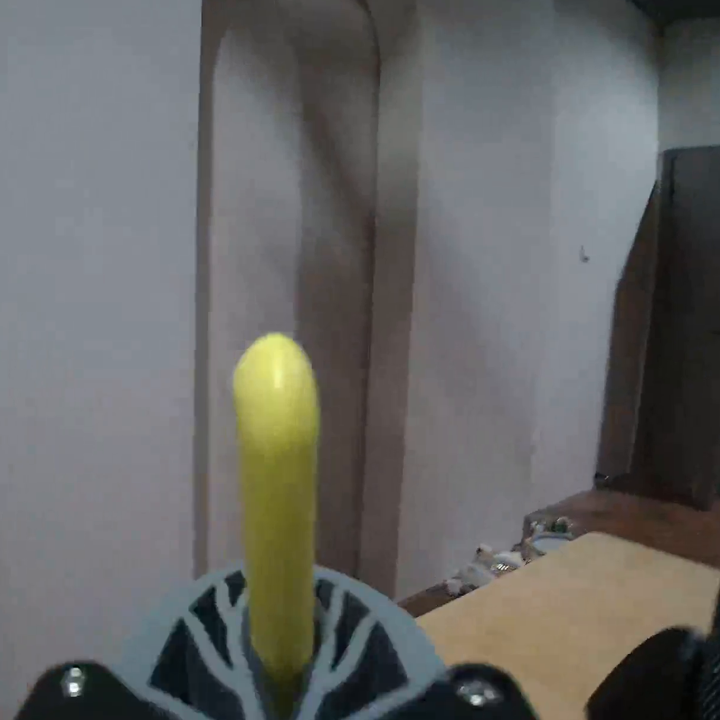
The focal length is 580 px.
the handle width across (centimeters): 1.1
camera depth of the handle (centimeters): 7.7
